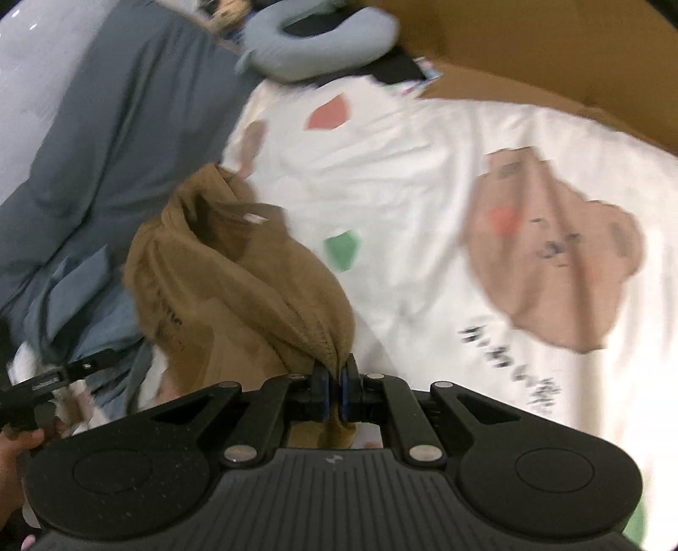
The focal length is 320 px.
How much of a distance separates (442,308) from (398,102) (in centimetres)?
34.3

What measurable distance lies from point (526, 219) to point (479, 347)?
0.440ft

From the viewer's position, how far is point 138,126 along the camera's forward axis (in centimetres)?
46.9

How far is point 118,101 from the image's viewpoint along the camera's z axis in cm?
42.0

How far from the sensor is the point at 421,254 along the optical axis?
30.4 cm

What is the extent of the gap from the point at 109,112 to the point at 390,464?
2.295 ft

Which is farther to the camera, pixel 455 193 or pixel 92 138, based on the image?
pixel 92 138

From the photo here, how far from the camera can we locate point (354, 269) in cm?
33.6

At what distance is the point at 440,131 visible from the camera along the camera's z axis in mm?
365

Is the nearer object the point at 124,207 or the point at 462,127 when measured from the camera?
the point at 462,127

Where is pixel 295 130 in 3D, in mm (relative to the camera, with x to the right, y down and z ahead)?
(-68, -256, 462)

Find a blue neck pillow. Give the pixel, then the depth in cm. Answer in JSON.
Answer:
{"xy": [313, 43], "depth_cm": 41.7}

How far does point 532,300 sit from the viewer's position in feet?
0.758

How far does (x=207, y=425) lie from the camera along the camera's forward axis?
6.3cm

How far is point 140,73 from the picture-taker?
41.6 cm

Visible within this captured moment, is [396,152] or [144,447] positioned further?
[396,152]

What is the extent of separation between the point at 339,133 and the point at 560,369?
1.356ft

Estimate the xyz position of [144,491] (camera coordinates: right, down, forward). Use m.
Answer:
(-0.034, 0.036, 0.039)
